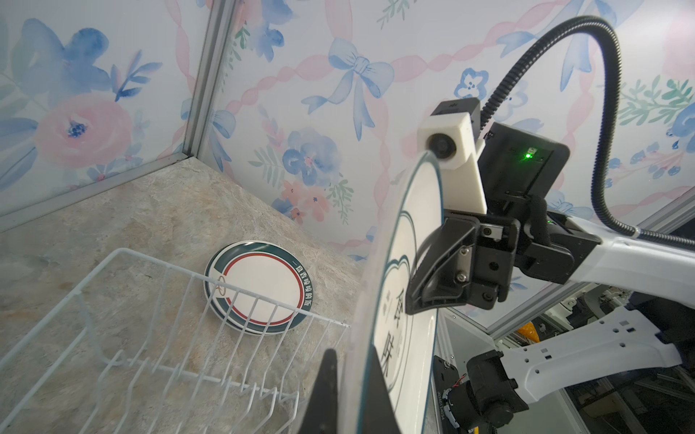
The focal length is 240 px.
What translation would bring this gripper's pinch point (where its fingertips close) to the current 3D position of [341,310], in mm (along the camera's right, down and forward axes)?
(-1, 123, 418)

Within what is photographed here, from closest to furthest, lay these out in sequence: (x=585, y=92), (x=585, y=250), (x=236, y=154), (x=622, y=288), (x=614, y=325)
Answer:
(x=585, y=250) → (x=622, y=288) → (x=614, y=325) → (x=585, y=92) → (x=236, y=154)

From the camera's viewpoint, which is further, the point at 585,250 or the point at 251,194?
the point at 251,194

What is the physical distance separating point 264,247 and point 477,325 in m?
0.700

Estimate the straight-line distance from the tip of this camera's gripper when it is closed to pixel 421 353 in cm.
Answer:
12.1

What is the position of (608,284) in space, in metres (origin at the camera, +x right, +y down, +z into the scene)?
(0.300, 0.065, 0.273)

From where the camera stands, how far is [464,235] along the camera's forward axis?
0.576 ft

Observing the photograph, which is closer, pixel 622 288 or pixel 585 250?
pixel 585 250

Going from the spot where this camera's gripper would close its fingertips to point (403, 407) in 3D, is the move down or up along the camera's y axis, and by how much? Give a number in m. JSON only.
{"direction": "down", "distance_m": 0.061}

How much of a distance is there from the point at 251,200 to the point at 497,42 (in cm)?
59.7

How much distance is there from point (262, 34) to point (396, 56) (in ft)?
0.927

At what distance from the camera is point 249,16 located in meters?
0.503

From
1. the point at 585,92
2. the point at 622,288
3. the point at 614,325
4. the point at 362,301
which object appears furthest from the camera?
the point at 585,92

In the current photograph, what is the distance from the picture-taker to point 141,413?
0.261 m

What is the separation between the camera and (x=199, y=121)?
1.948ft

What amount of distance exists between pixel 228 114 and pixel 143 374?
52.5 cm

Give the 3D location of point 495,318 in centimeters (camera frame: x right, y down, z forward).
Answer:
(47.5, 27.7, 75.3)

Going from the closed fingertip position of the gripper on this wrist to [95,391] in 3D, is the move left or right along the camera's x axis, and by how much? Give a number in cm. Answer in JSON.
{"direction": "left", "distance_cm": 25.7}

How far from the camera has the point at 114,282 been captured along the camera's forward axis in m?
0.332

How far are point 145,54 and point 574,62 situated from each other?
75.7 cm

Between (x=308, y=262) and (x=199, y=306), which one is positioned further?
(x=308, y=262)

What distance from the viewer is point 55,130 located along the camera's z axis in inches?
13.50

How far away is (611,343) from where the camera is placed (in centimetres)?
34.1

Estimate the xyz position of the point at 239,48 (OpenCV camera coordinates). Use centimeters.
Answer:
(-22.3, -35.6, 53.1)

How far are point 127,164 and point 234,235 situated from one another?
250 mm

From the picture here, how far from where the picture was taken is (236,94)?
57.6 cm

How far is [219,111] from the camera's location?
0.600 meters
